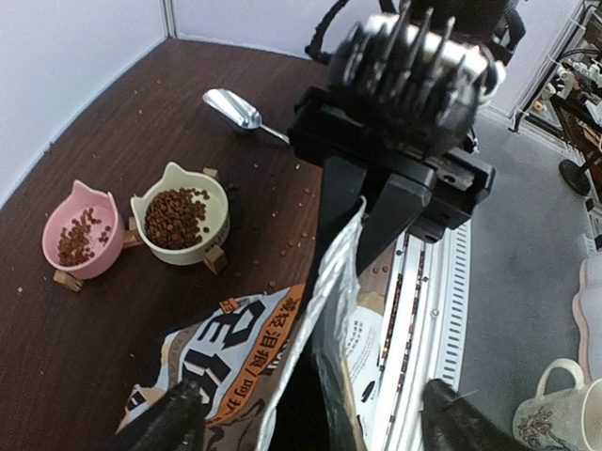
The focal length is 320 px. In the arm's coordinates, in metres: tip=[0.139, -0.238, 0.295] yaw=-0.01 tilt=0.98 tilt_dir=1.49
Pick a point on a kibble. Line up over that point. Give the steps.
Kibble: pixel (174, 213)
Spot straight below the gripper: (287, 407)
Offset right in the image ≈ -0.161 m
Offset up in the image ≈ 0.228 m
Image right, in the arm's axes = (cos(yaw), sin(yaw)) = (cos(-0.01), sin(-0.01)) = (1.000, -0.010)
Image up, in the arm's axes = (-sin(yaw), cos(yaw)) = (0.010, 1.000)
Move = offset right · image right + offset up · image up = -0.161 · (1.000, -0.010) + 0.228 · (0.010, 1.000) = (-0.159, 0.230) m
New position = tip + move = (0.139, -0.238) + (-0.159, 0.230) = (-0.020, -0.008) m
Length of the move = √((-0.159)² + 0.230²) = 0.280 m
Already lined up (within 0.02 m)? 0.280 ≥ 0.02, so no
